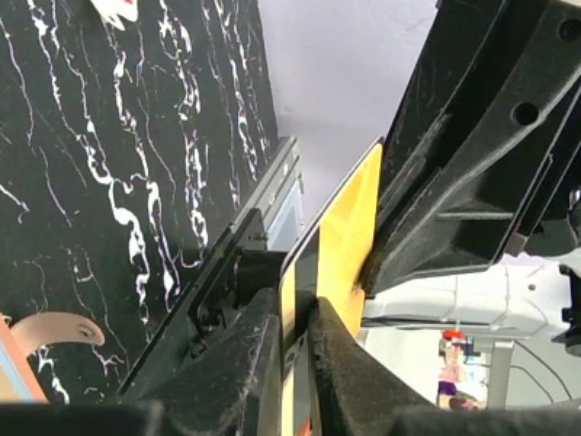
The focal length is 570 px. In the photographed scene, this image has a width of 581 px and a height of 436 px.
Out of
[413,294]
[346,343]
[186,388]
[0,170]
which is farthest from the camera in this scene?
[413,294]

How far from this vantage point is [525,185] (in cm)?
21.3

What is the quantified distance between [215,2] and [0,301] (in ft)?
1.254

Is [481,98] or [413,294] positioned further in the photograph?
[413,294]

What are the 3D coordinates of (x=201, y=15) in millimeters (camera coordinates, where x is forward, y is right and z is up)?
(537, -83, 189)

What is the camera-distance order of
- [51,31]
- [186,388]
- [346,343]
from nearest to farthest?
[186,388]
[346,343]
[51,31]

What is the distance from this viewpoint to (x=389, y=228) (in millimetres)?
175

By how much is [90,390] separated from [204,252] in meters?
0.199

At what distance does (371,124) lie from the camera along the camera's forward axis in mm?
789

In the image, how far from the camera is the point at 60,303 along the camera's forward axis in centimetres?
34.7

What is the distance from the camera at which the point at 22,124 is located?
317 mm

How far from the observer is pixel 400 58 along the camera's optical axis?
28.64 inches

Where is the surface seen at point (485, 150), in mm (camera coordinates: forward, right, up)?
(186, 64, 22)

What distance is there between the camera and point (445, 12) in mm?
209

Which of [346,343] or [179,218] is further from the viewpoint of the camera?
[179,218]

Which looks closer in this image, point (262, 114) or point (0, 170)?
point (0, 170)

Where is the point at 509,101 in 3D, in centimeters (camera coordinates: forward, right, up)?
(19.2, 7.4, 4.0)

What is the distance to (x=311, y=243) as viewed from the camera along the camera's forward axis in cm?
13.1

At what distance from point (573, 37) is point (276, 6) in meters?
0.584

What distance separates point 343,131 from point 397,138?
0.618 meters

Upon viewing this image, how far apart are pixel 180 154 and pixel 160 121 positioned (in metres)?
0.043

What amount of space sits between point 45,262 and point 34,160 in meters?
0.059

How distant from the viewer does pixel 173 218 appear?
1.606ft
